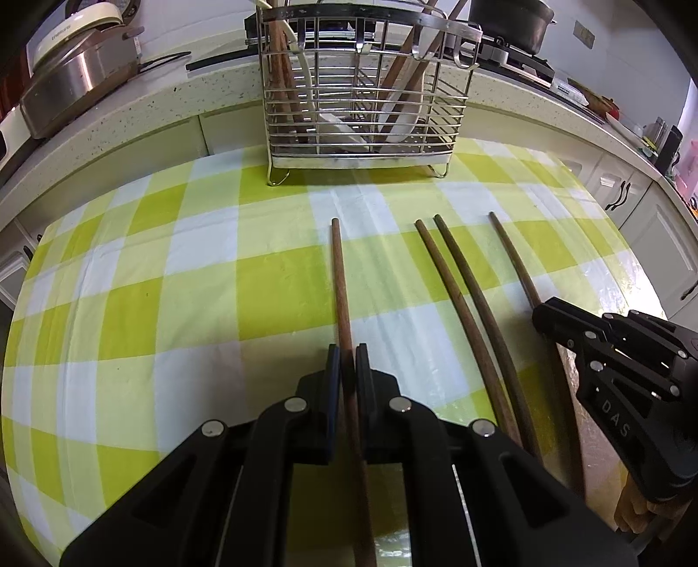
Operator: How far is point x=283, y=182 located from point x=264, y=329? In cm, please. Round it. Leave out the unit.
Robot: 13
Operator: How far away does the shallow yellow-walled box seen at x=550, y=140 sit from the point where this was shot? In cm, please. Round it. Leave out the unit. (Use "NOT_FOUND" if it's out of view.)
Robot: NOT_FOUND
Operator: What is the distance between the camera and point x=492, y=284? In cm, please. Round it. Leave out the unit.
Robot: 17
Operator: Is there a checked cloth in this image?
Robot: Yes.
